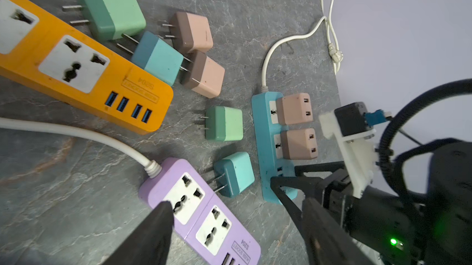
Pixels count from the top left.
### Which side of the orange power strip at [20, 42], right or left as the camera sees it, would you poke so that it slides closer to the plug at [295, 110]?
left

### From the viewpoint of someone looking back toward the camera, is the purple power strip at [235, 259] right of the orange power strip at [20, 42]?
no

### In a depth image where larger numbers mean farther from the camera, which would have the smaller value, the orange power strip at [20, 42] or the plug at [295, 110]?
the orange power strip

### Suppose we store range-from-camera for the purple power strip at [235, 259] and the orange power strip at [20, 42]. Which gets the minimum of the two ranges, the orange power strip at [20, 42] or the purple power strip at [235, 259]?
the orange power strip

